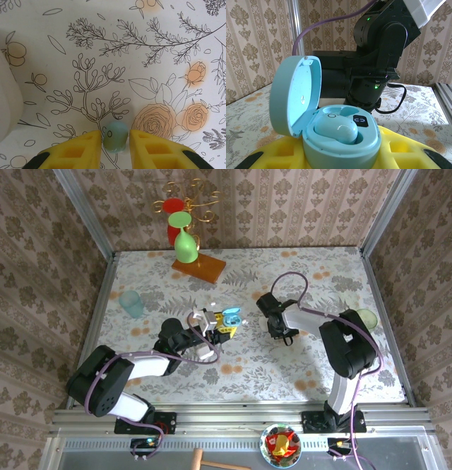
<question>What is the depth value of the white rounded case at pixel (7, 102)?</question>
<answer>Roughly 59 millimetres.</answer>
<question>What's the camera depth reading for the spot at pixel (69, 129)?</question>
<answer>Roughly 92 millimetres.</answer>
<question>What distance is the spot at pixel (118, 67) from the camera at?</question>
<answer>Roughly 95 millimetres.</answer>
